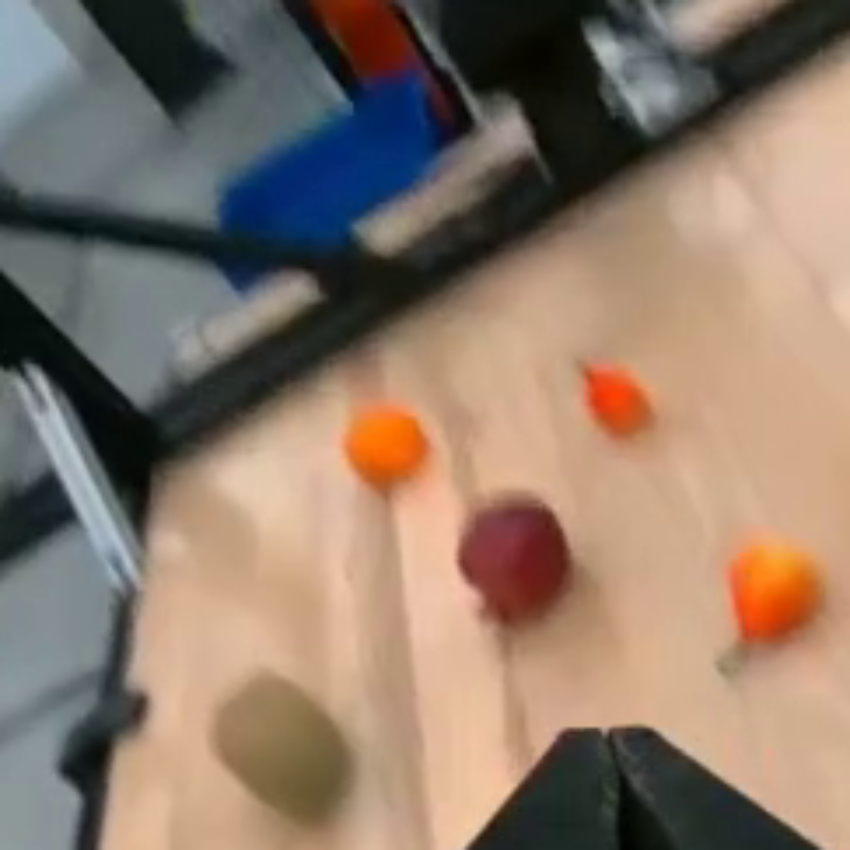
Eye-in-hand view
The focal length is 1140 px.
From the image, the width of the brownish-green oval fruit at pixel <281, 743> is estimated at 4.4 centimetres.
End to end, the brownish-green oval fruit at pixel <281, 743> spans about 6.3 centimetres.
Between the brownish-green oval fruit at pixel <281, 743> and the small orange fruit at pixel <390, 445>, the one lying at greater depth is the small orange fruit.
